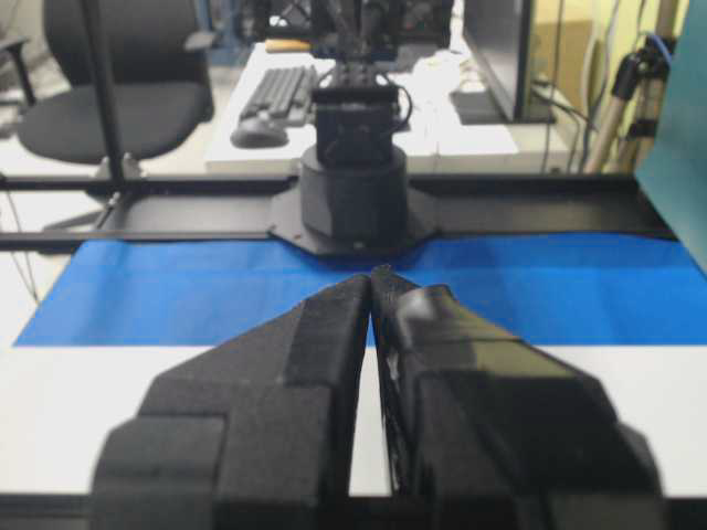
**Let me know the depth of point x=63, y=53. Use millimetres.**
1904 mm

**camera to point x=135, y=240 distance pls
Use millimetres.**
770 mm

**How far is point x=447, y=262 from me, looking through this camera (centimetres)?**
70.9 cm

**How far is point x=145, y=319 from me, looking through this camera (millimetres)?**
641 mm

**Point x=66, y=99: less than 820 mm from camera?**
No

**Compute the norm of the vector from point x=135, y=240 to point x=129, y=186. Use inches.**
5.6 in

